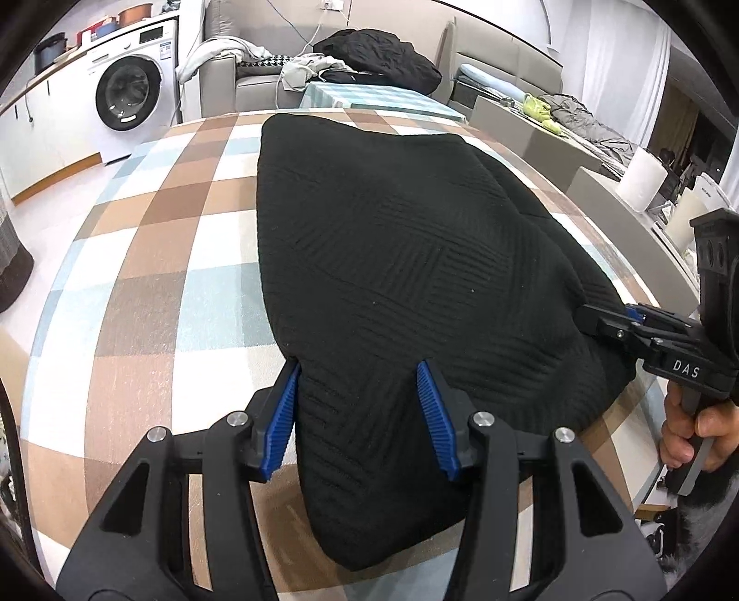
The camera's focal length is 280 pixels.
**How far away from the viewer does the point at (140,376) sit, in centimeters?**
12.8 cm.

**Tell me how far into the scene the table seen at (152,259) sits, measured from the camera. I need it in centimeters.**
18.6 cm.

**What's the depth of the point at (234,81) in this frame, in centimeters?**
122.6 cm.

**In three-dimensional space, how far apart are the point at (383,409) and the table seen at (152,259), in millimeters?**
209 mm.

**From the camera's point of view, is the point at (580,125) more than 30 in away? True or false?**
True.

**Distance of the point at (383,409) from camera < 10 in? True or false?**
True.

